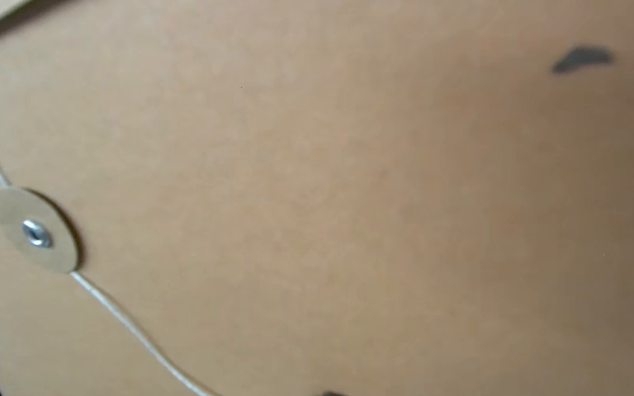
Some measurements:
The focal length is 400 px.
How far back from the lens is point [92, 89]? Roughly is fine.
~8 cm

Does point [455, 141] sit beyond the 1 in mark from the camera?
Yes

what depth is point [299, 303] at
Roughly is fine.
~8 cm

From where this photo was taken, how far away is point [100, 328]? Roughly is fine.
~12 cm

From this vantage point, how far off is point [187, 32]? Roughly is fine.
~7 cm

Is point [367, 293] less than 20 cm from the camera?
Yes

